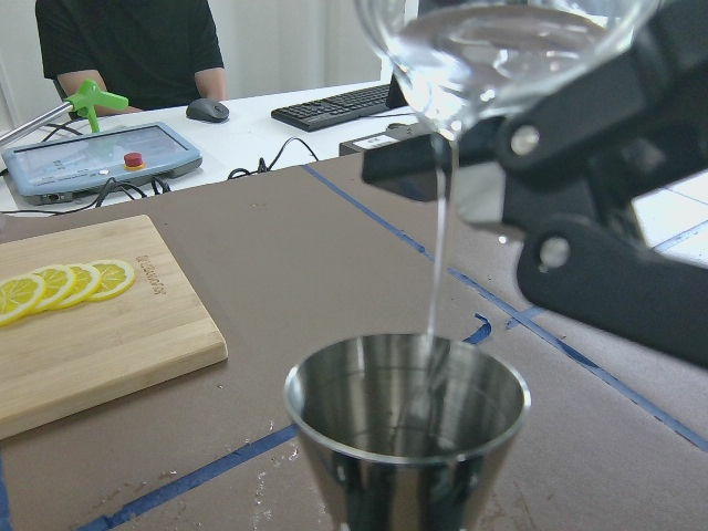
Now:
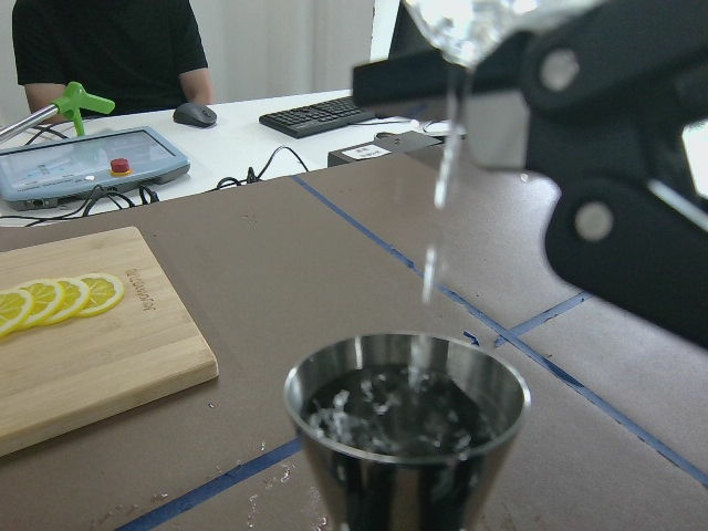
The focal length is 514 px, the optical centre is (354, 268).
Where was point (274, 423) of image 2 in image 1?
[283, 403]
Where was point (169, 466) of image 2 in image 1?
[178, 444]
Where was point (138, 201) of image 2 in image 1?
[151, 193]
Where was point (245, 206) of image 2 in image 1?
[255, 195]
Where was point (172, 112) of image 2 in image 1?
[185, 108]
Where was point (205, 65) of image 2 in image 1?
[220, 64]
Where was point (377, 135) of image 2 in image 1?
[389, 126]
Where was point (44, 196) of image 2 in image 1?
[59, 190]
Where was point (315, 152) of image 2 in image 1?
[326, 143]
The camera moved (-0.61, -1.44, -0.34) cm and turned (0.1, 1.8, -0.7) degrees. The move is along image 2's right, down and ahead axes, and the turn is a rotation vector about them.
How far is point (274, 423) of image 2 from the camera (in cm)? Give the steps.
Same point in image 1: (283, 403)
Lens distortion: small
With the camera's turn undone = (283, 403) rotated by (-0.1, -1.8, 0.7) degrees = (265, 404)
Shift in y = 404 - 423 = -19 px
Pixels from centre = 404 - 268 = 136 px
Depth = (focal length * move down - pixels from centre * move ahead) / shift = (514 * (-1.44) - 136 * (-0.34)) / (-19) = (-740.16 - (-46.24)) / (-19) = -693.92 / (-19) = 36.5 cm
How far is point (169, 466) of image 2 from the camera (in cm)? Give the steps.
Same point in image 1: (178, 444)
Lens distortion: small
With the camera's turn undone = (178, 444) rotated by (-0.1, -1.8, 0.7) degrees = (157, 445)
Shift in y = 445 - 466 = -21 px
Pixels from centre = 445 - 268 = 177 px
Depth = (focal length * move down - pixels from centre * move ahead) / shift = (514 * (-1.44) - 177 * (-0.34)) / (-21) = (-740.16 - (-60.18)) / (-21) = -679.98 / (-21) = 32.4 cm
